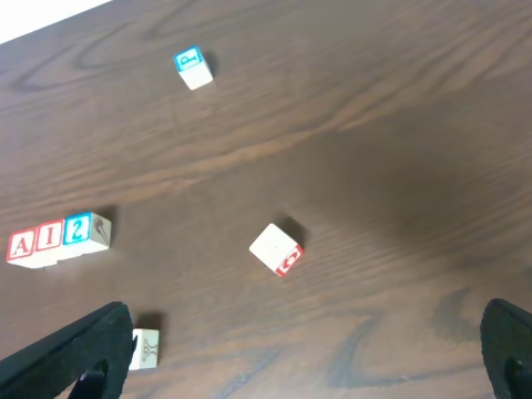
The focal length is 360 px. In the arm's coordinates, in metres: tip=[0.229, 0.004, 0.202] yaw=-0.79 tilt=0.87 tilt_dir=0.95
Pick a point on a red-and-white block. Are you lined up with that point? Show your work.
Red-and-white block: at (274, 248)
Spot straight below the gripper: (355, 349)
Error right in the image ≈ -0.060 m
Error up in the image ≈ 0.077 m
Image right, in the arm's axes = (cos(yaw), sin(yaw)) = (cos(-0.79), sin(-0.79)) = (0.704, -0.710)
Image up, in the arm's axes = (-sin(yaw), cos(yaw)) = (0.710, 0.704)
Move = error right × image right + error up × image up = -0.060 × (0.704, -0.710) + 0.077 × (0.710, 0.704) = (0.012, 0.097) m
New position = tip + move = (0.229, 0.004) + (0.012, 0.097) = (0.241, 0.101) m
Length of the move = √(0.012² + 0.097²) = 0.098 m
Lined up (within 0.02 m)? 0.098 ≥ 0.02, so no
